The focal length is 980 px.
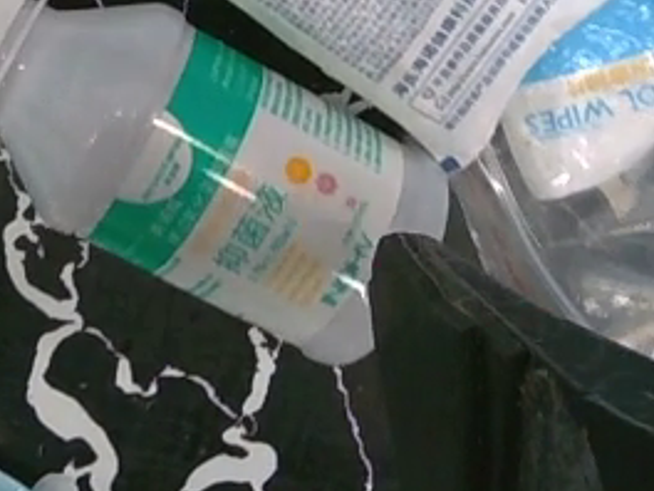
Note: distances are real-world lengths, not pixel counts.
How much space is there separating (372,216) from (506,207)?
0.094ft

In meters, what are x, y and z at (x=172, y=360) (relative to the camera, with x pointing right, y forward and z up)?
(-0.037, 0.234, -0.027)

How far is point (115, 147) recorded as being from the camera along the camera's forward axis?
15.9 cm

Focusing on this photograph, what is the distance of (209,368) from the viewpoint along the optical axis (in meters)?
0.236

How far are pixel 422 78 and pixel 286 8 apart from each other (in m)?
0.027

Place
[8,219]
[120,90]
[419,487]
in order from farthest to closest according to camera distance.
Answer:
1. [8,219]
2. [120,90]
3. [419,487]

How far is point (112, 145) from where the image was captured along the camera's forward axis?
0.520ft

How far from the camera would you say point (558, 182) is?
189 mm

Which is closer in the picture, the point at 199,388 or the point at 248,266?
the point at 248,266

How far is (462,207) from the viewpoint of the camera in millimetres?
199

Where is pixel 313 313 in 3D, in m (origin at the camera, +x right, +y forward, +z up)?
(-0.003, 0.174, -0.012)

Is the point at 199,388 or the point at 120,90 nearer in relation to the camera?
the point at 120,90

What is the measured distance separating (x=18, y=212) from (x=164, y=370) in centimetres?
5.3

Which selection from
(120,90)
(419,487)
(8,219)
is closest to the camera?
(419,487)

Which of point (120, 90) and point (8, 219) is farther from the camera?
point (8, 219)

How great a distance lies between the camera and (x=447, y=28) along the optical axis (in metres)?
0.170

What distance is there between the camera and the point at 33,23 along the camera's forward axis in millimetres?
159

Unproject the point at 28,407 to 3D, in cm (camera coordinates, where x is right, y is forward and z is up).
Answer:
(-7.4, 23.9, -4.0)

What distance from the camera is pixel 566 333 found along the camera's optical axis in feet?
0.344

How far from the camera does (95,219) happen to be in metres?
0.165

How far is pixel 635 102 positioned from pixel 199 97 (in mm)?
78

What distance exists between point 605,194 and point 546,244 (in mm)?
15

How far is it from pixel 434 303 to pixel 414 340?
0.037ft
